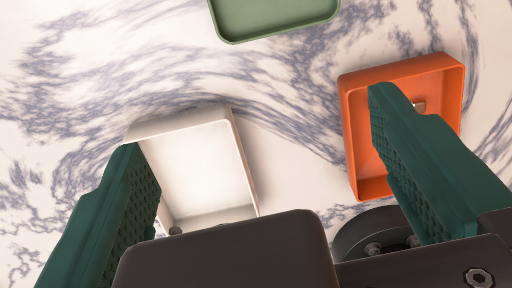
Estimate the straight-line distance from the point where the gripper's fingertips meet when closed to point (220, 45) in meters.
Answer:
0.282

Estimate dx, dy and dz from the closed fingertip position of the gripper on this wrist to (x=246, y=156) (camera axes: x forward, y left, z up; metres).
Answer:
(0.342, 0.013, -0.018)

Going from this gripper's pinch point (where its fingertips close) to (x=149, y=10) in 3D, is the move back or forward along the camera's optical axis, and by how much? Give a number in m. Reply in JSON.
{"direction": "forward", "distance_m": 0.232}

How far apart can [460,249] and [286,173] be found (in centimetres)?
45.3

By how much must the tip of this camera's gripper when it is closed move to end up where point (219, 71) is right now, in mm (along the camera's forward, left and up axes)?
(274, 42, 83)

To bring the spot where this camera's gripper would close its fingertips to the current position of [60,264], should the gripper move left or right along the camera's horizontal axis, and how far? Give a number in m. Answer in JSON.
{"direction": "left", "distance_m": 0.055}

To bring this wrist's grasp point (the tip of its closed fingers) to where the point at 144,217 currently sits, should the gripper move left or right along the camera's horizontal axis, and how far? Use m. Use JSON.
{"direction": "left", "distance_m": 0.043}

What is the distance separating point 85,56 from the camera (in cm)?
41.2

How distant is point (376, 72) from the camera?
16.70 inches

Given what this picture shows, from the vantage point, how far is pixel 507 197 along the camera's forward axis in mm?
86

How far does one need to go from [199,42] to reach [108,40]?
9.7cm

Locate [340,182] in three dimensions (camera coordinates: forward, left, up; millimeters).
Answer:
(536, -121, -55)

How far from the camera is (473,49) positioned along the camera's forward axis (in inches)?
17.24

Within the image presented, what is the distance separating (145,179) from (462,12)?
40.9 centimetres

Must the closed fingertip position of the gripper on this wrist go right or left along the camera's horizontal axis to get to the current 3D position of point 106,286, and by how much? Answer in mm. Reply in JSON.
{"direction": "left", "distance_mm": 43}

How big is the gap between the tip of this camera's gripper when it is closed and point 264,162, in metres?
0.351

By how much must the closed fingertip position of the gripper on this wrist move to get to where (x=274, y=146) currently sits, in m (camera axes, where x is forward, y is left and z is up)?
(0.336, -0.024, -0.004)

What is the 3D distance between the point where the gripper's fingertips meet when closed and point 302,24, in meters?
0.266

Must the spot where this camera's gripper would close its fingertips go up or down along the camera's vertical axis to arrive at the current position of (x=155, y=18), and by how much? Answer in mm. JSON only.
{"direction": "up", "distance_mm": 131}

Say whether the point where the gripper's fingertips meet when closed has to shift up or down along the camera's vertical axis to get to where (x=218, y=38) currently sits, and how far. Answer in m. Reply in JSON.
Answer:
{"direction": "up", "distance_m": 0.115}
